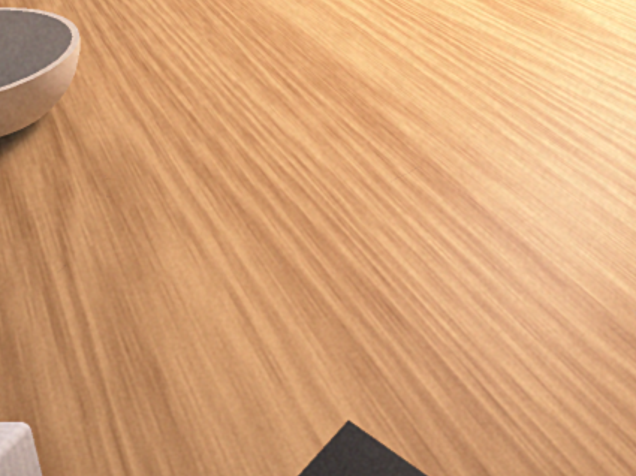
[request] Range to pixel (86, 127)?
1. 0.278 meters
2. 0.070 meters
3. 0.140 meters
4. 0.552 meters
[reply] 1.
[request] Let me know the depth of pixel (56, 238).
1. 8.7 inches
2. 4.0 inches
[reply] 1.
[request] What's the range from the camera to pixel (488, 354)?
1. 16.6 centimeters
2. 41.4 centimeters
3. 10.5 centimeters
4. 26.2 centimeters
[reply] 1.
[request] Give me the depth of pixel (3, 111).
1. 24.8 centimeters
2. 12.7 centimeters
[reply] 1.
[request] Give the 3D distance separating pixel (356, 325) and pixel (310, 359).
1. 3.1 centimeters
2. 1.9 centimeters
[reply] 2.
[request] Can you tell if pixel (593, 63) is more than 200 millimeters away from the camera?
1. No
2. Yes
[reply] 2.
